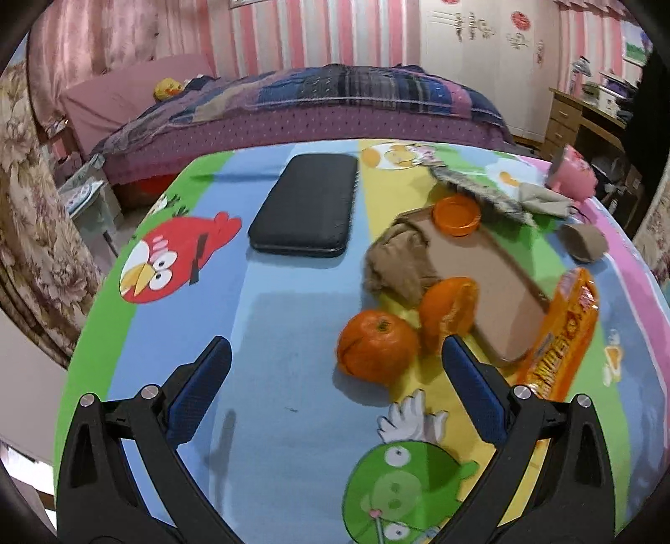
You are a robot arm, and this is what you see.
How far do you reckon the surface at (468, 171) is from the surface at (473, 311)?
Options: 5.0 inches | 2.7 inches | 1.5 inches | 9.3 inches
9.3 inches
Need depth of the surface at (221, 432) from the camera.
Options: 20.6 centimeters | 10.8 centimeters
10.8 centimeters
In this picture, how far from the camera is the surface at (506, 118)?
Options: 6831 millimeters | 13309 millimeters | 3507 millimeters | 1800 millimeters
1800 millimeters
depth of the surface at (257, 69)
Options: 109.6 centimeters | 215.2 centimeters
215.2 centimeters
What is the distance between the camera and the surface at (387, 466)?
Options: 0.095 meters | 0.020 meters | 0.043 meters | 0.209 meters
0.095 meters
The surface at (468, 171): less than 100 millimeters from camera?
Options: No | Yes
No
